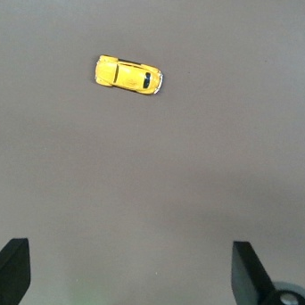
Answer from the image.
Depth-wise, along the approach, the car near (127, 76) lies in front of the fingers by 395 millimetres.
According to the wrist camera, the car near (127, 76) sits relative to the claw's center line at 88 millimetres up.
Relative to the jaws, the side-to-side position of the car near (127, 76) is 30 millimetres left.
